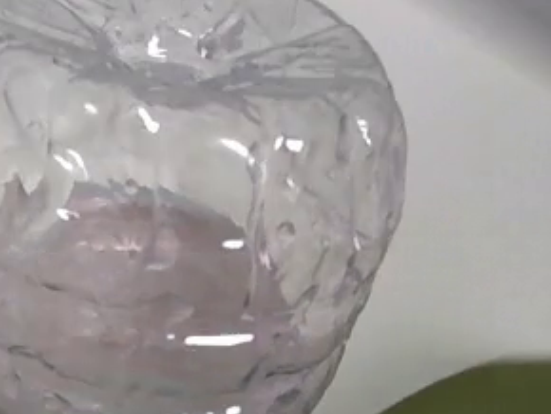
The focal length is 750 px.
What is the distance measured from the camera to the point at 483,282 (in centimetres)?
54.1

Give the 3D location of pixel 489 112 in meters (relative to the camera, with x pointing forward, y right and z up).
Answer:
(0.557, 0.144, 0.062)

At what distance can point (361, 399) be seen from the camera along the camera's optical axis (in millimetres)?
485

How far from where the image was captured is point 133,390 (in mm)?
87

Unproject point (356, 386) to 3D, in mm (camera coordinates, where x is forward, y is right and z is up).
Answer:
(484, 52, -115)

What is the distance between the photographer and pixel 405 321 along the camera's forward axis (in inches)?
19.97

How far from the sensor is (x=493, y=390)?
45.4 centimetres

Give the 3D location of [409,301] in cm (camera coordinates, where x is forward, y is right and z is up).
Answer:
(51.0, 8.7, -6.3)

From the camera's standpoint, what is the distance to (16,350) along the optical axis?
87 millimetres

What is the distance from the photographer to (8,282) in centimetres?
9.0

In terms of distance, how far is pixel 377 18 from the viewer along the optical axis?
20.43 inches

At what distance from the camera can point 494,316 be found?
1.780 ft
